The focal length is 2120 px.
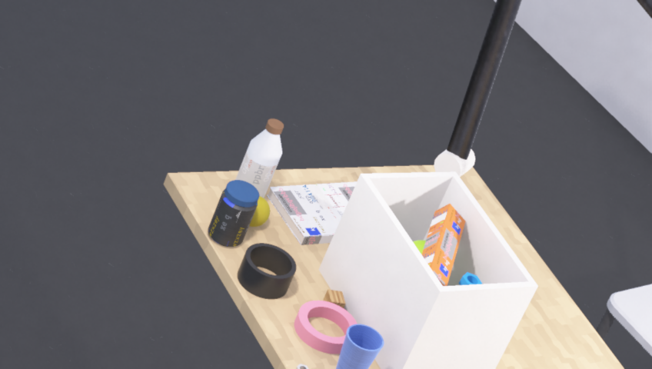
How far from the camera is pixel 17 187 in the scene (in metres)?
5.20

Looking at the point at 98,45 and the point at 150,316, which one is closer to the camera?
the point at 150,316

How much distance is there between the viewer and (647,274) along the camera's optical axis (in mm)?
5852

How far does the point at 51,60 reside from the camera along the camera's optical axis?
569.0 cm

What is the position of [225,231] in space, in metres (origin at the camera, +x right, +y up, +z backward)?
(-0.174, -0.081, -3.693)

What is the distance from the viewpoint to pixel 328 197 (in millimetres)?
3909

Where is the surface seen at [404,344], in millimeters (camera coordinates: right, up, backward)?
(130, -266, -3535)

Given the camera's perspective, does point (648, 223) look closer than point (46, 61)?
No

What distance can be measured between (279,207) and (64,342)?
3.707 feet

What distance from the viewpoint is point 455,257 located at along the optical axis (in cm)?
372.9

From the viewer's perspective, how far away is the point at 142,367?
15.864ft

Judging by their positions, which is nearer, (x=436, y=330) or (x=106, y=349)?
(x=436, y=330)

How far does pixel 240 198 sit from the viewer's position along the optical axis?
3.66m

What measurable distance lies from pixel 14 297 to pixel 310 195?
1222mm

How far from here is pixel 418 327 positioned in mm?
3498

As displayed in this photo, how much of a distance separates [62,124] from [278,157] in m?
1.81

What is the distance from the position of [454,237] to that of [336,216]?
30.7 centimetres

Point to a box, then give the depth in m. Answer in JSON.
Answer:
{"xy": [443, 242], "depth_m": 3.606}
